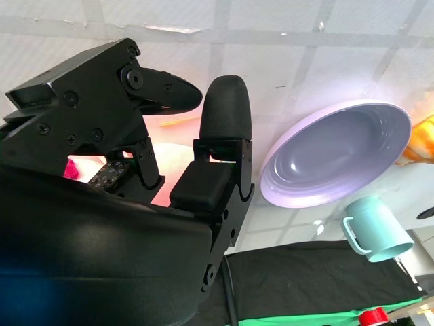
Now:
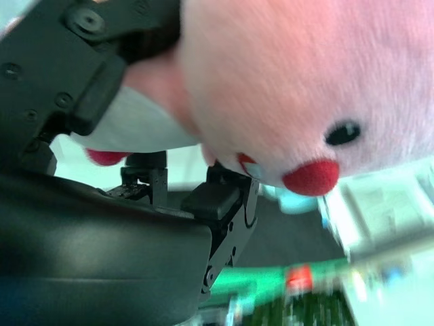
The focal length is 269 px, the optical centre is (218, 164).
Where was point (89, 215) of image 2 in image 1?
on the gripper
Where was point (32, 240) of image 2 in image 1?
on the gripper
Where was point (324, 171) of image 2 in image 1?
out of view
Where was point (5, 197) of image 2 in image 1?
on the gripper
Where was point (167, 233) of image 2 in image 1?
on the gripper
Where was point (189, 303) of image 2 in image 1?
on the gripper
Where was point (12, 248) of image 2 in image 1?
on the gripper
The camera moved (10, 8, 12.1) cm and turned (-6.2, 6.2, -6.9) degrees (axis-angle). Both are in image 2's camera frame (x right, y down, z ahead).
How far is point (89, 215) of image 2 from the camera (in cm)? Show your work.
Same point in image 1: it moves with the camera, so can't triangulate
Depth by eye ≈ 5.9 cm
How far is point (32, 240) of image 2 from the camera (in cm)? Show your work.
Same point in image 1: it moves with the camera, so can't triangulate
Depth by eye ≈ 5.1 cm
